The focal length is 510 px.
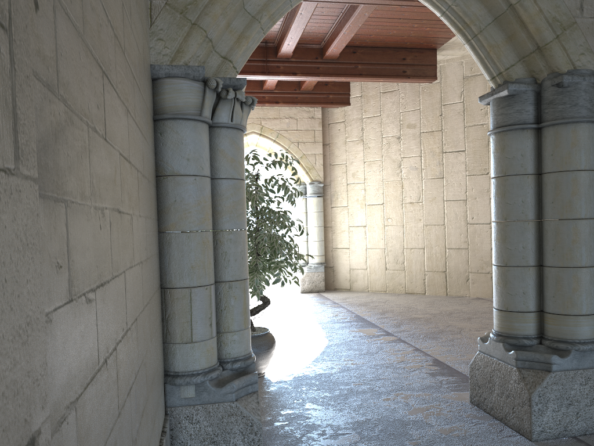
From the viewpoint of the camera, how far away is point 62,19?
0.71 metres

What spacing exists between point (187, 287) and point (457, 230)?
19.1 ft

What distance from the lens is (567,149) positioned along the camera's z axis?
246cm

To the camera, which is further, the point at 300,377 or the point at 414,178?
the point at 414,178

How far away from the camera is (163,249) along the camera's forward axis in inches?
83.9

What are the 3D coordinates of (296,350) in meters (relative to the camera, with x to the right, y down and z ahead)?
(-0.01, 0.89, 4.42)

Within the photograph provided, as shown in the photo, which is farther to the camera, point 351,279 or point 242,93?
point 351,279

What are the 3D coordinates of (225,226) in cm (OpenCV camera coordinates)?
(-32, -9, 232)

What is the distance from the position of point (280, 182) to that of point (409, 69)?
386 cm

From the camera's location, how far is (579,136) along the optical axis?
2.45 meters

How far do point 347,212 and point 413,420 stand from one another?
5.66 metres

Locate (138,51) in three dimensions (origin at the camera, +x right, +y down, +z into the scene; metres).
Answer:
(-0.51, -0.63, 1.65)

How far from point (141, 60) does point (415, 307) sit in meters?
5.31

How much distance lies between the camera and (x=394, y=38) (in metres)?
6.30

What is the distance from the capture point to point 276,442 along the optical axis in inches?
99.9

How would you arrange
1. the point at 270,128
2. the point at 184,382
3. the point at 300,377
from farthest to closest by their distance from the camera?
the point at 270,128
the point at 300,377
the point at 184,382

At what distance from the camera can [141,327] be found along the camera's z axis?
1464 millimetres

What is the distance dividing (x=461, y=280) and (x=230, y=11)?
5859mm

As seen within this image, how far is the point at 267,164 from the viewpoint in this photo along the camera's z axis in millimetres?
3589

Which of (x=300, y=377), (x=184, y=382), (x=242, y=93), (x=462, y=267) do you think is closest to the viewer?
(x=184, y=382)

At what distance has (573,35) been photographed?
2454 millimetres

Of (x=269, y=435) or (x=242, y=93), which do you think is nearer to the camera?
(x=242, y=93)

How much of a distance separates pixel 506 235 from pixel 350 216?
558 cm
